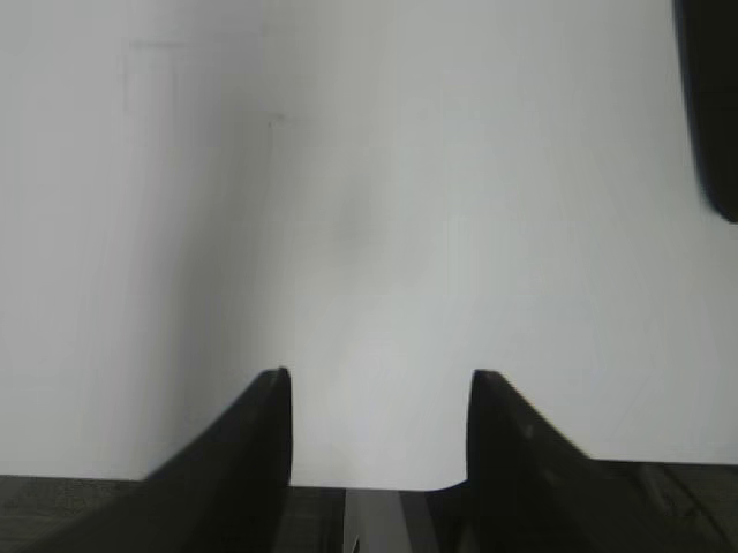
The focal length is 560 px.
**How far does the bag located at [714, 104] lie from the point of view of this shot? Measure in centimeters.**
30 centimeters.

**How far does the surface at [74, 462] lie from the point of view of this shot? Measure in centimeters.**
34 centimeters.

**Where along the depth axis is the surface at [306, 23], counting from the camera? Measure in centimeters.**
30 centimeters.

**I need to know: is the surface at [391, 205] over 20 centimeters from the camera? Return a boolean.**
True

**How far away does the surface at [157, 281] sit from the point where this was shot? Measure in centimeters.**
32 centimeters.

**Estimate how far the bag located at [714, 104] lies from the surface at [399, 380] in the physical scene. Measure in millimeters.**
224 millimeters.

